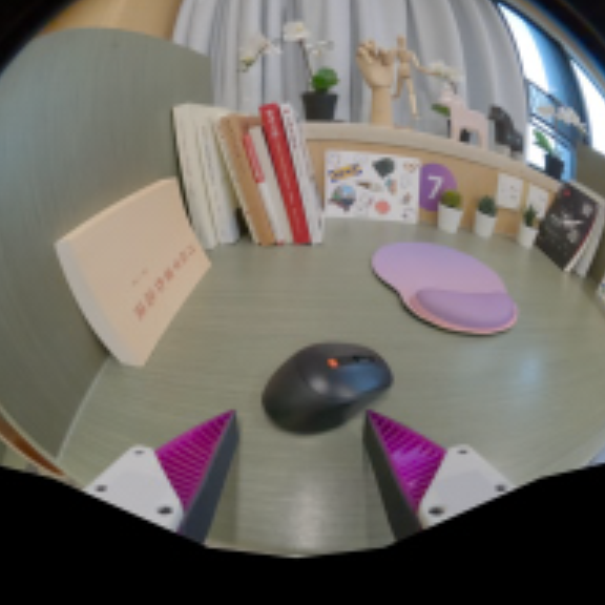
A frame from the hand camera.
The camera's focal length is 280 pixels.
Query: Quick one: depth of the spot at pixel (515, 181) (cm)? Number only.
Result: 48.5
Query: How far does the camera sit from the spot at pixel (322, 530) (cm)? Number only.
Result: 13.1
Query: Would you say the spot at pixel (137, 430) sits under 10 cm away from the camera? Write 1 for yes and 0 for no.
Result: 0
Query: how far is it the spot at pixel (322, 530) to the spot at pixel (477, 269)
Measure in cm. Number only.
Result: 44.3
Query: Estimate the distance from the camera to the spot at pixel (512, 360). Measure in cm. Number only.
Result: 24.0
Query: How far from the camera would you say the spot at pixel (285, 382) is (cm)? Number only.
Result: 19.6
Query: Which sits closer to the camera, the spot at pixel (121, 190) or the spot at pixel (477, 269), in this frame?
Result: spot at pixel (121, 190)
